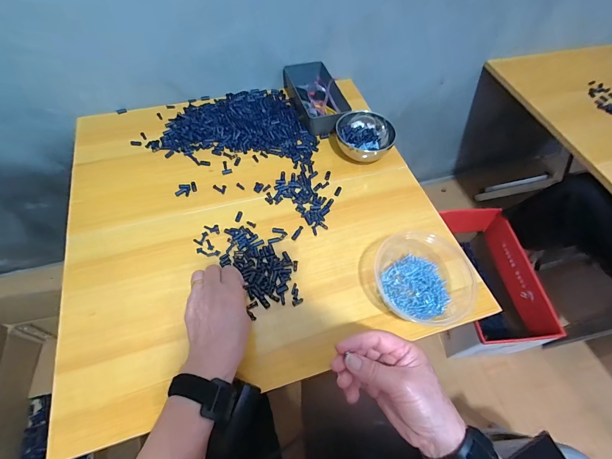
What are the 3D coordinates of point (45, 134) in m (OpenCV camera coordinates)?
(-0.518, -0.189, 0.625)

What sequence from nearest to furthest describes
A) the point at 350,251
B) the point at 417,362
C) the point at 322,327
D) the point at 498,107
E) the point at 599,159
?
the point at 417,362, the point at 322,327, the point at 350,251, the point at 599,159, the point at 498,107

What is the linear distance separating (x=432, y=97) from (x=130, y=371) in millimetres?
930

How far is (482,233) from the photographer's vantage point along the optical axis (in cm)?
100.9

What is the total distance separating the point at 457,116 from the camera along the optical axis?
3.156 ft

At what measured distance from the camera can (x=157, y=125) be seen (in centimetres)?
62.3

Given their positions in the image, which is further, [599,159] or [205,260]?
[599,159]

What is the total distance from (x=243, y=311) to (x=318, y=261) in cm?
15.1

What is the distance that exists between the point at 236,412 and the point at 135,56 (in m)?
0.636

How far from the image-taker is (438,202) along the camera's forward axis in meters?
1.225

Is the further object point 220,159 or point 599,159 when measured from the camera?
point 599,159

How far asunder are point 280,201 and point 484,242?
0.786 metres

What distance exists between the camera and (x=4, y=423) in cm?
68.5

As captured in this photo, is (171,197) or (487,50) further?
(487,50)

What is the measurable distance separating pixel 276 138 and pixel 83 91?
0.371 m

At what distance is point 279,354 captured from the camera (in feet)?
1.351

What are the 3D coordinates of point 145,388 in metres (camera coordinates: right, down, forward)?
(-0.198, 0.195, 0.387)

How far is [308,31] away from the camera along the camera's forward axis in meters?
0.669

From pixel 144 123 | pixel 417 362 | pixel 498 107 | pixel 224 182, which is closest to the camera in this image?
pixel 417 362

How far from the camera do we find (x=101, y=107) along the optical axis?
622 millimetres

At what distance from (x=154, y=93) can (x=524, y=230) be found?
3.243 ft

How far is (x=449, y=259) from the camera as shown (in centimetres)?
49.7

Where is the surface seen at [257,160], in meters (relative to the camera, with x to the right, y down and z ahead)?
(-0.091, -0.130, 0.592)
